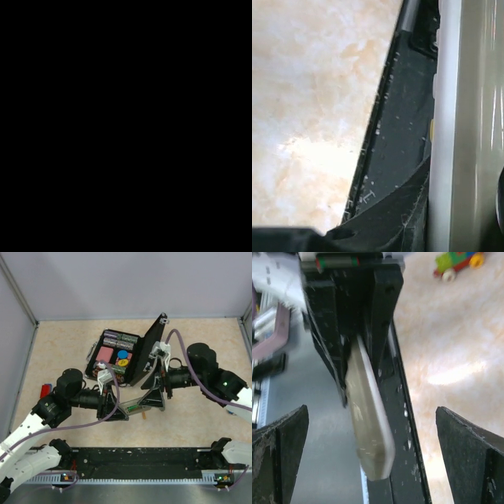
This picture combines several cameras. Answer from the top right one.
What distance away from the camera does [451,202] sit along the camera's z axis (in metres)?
0.09

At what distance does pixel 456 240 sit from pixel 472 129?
0.095 feet

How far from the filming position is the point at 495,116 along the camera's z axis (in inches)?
4.13

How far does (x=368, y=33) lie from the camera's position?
18.33 inches

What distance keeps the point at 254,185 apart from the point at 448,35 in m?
0.30

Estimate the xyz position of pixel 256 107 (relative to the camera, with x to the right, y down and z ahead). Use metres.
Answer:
(-0.110, -0.018, 0.384)

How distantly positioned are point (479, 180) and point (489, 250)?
2.0cm

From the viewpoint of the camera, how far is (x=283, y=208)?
0.36 metres

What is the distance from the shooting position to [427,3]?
50.9cm

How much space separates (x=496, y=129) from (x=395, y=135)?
1.080ft

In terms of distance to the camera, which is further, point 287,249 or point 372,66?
point 372,66

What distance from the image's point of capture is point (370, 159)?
0.41 meters

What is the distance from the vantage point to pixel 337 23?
17.75 inches

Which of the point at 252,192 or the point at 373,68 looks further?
the point at 373,68

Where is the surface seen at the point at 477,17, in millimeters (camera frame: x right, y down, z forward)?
(28, -31, 102)

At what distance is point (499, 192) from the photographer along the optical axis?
4.23 inches

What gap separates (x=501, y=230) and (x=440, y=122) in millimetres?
38

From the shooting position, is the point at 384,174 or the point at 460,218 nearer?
the point at 460,218

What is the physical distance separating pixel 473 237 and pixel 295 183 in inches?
11.91

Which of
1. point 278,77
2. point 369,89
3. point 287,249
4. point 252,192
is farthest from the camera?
point 369,89

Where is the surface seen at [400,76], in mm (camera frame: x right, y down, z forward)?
(29, -62, 462)

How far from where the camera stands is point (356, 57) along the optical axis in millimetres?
448

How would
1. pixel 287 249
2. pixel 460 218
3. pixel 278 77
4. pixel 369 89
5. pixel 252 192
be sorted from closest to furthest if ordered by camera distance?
1. pixel 287 249
2. pixel 460 218
3. pixel 252 192
4. pixel 278 77
5. pixel 369 89
